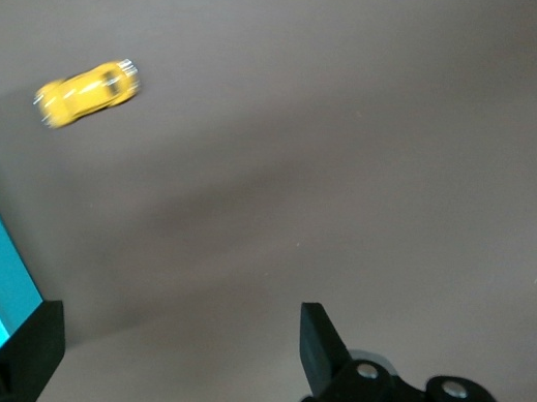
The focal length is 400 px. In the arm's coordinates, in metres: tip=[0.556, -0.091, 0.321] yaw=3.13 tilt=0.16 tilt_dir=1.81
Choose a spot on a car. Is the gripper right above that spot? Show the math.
Car: at (88, 94)
Spot straight below the gripper: (189, 143)
Gap right in the image ≈ -0.113 m
Gap up in the image ≈ 0.062 m
Image right, in the arm's axes = (cos(yaw), sin(yaw)) = (cos(3.13), sin(3.13)) = (-1.000, 0.012)
Image up, in the arm's axes = (-sin(yaw), cos(yaw)) = (-0.012, -1.000)
Move = gap right × image right + gap up × image up = -0.113 × (-1.000, 0.012) + 0.062 × (-0.012, -1.000) = (0.112, -0.063) m
Target = tip + move = (0.556, -0.091) + (0.112, -0.063) = (0.668, -0.154) m
Length of the move = √(0.112² + (-0.063)²) = 0.129 m
Lined up (within 0.02 m)? 0.129 ≥ 0.02, so no
